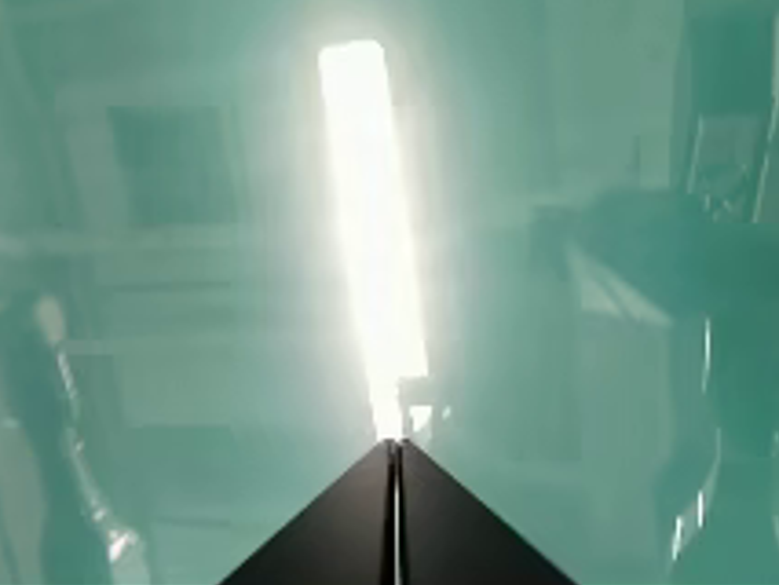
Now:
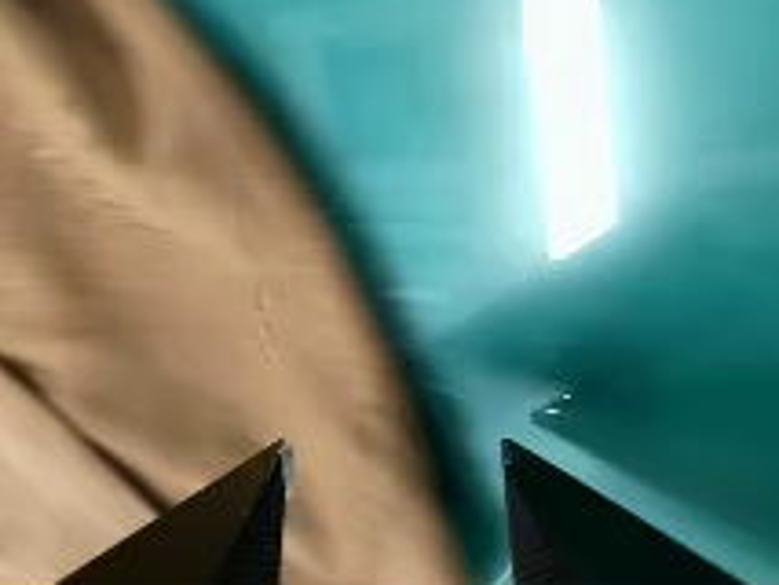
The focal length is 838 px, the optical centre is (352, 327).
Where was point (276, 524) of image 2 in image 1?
on the gripper
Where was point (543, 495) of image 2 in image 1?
on the gripper
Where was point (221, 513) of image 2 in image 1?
on the gripper
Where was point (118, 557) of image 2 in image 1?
on the gripper
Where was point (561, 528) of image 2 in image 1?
on the gripper
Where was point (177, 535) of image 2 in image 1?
on the gripper
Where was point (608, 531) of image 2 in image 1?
on the gripper
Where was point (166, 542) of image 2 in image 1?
on the gripper
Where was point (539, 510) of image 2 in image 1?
on the gripper
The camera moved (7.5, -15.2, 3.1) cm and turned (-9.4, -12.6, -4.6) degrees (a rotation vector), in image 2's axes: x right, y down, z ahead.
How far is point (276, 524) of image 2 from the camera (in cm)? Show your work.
Match in image 1: it moves with the camera, so can't triangulate
Depth by eye ≈ 15.1 cm
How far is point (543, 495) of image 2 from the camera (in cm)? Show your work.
Match in image 1: it moves with the camera, so can't triangulate
Depth by eye ≈ 13.7 cm
